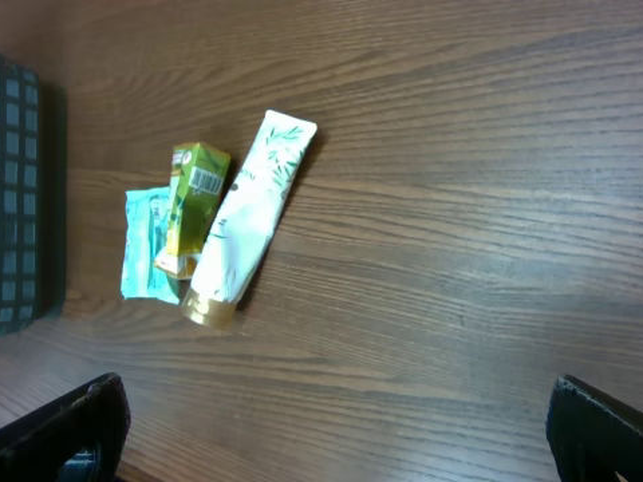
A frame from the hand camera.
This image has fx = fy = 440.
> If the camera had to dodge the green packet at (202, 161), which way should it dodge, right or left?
right
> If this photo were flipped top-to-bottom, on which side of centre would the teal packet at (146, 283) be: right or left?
left
